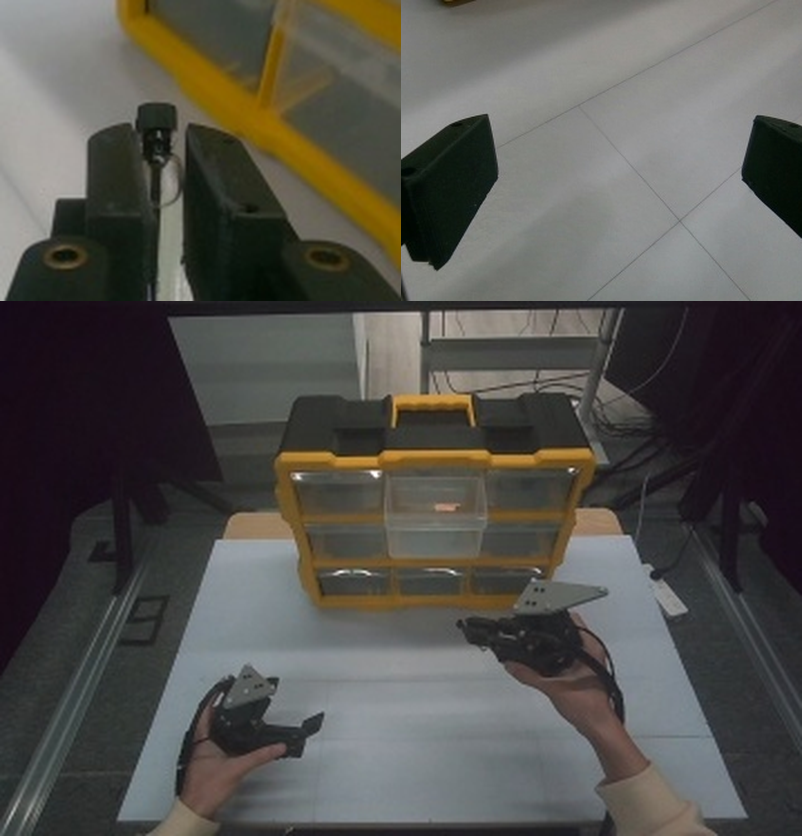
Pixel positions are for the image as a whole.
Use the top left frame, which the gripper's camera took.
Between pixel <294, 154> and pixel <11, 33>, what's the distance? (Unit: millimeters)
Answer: Just about 233 millimeters.
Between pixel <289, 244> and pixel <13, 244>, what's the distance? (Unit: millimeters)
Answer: Just about 233 millimeters.
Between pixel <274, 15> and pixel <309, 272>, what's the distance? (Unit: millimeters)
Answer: Just about 225 millimeters.
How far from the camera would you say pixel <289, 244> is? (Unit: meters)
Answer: Depth: 0.076 meters.
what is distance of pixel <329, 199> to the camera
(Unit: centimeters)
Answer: Depth: 30.9 centimeters.
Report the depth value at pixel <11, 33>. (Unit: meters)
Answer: Estimated at 0.401 meters.
